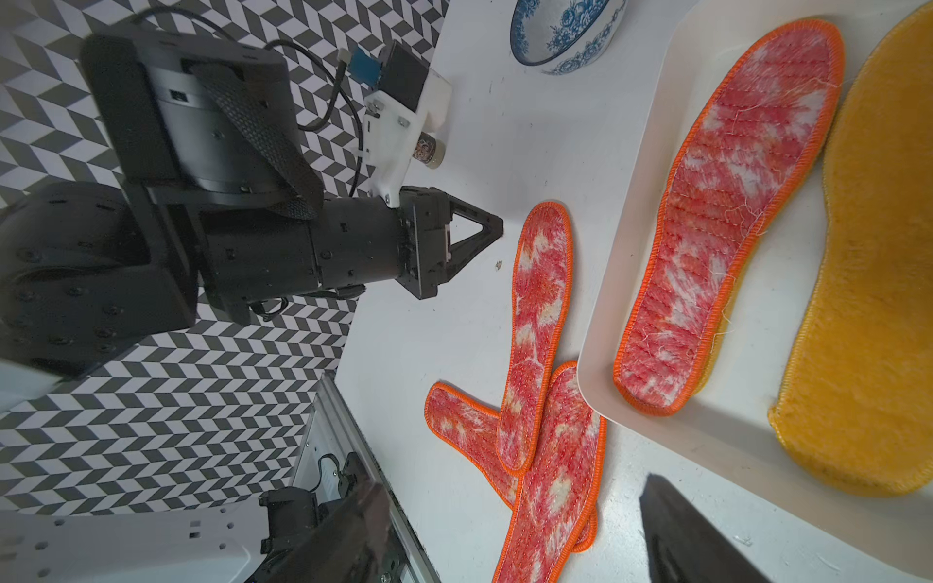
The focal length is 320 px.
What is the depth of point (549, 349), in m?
0.29
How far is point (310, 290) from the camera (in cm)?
21.3
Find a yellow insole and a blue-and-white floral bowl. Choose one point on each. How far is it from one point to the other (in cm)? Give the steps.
Yellow insole: at (850, 416), depth ≈ 16.5 cm
Blue-and-white floral bowl: at (561, 33), depth ≈ 33.0 cm
Difference across the image ≈ 32.8 cm
Depth difference = 33.0 − 16.5 = 16.5 cm
Distance = √(difference across the image² + depth difference²) = √(32.8² + 16.5²) = 36.7 cm
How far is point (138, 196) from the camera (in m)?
0.15
